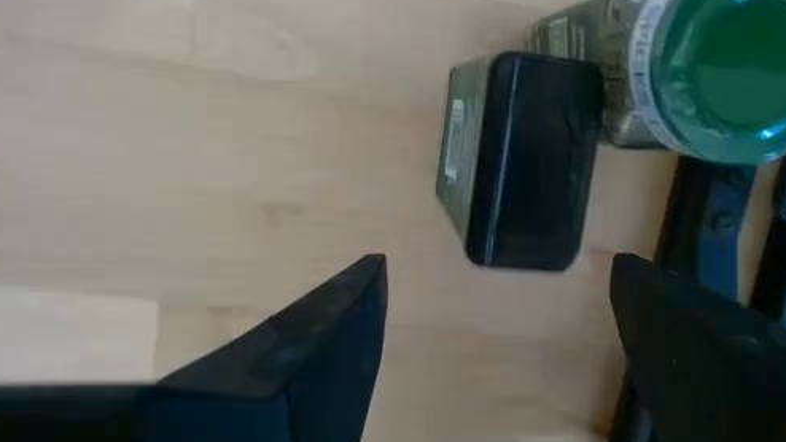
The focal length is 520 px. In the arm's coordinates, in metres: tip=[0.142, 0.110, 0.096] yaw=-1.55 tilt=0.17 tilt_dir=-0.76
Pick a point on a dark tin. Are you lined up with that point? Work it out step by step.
Dark tin: pixel (524, 159)
Spot straight below the gripper: (485, 228)
Gap right in the image ~ 0.010 m
Gap up in the image ~ 0.019 m
Image right, in the arm's axes = (cos(yaw), sin(yaw)) = (cos(-1.55), sin(-1.55)) = (0.021, -1.000)
Image up, in the arm's axes = (-sin(yaw), cos(yaw)) = (1.000, 0.021)
Move = gap right * image right + gap up * image up = 0.010 * (0.021, -1.000) + 0.019 * (1.000, 0.021) = (0.019, -0.010) m
Target = tip + move = (0.142, 0.110) + (0.019, -0.010) = (0.161, 0.100) m
Distance to move = sqrt(0.019**2 + (-0.010)**2) = 0.021 m
Lined up (within 0.02 m)? 0.021 >= 0.02, so no
